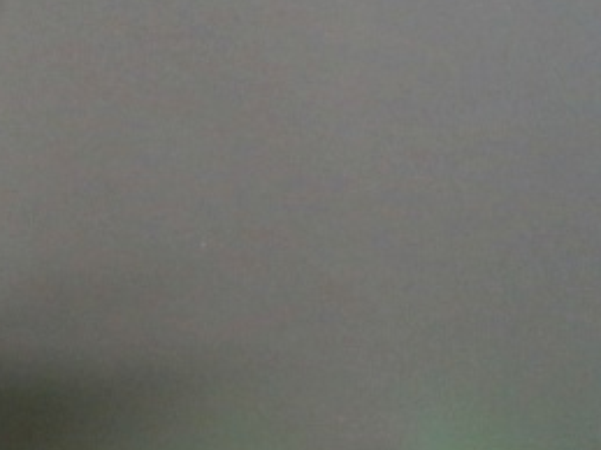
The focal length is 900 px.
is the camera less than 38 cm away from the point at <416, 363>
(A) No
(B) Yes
A

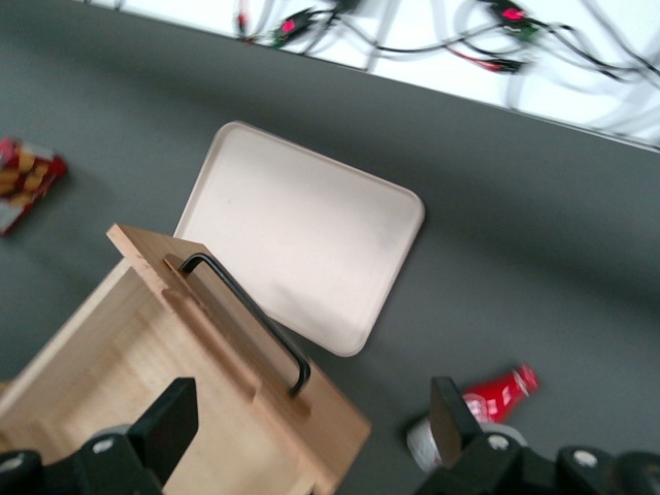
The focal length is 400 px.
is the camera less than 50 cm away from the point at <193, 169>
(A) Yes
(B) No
B

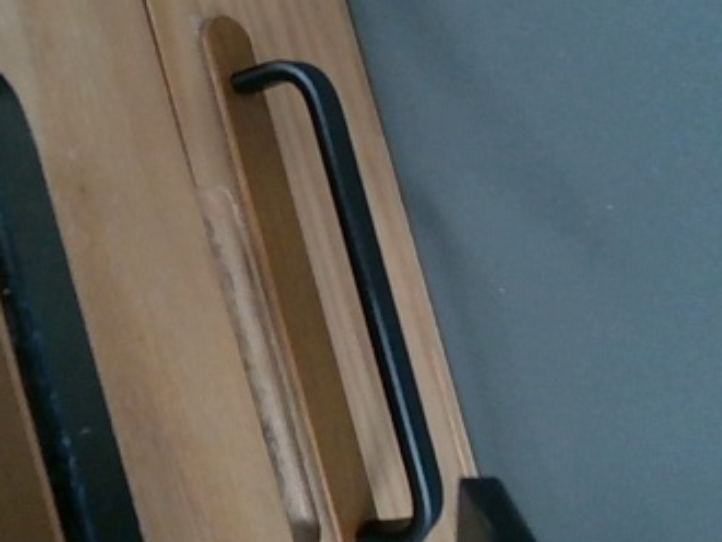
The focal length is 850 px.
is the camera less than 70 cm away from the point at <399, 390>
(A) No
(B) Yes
B

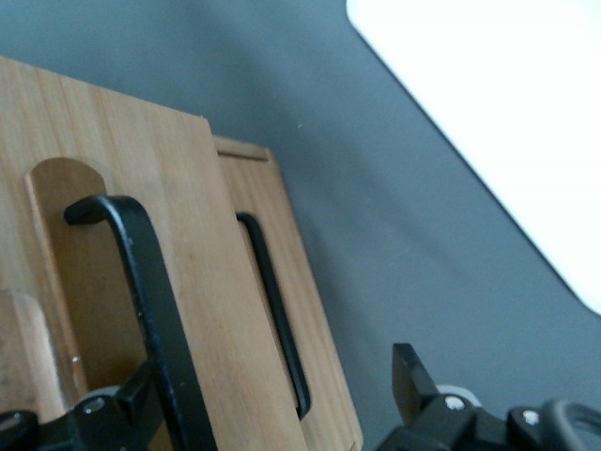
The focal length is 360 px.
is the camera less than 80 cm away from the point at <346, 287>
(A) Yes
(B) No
A

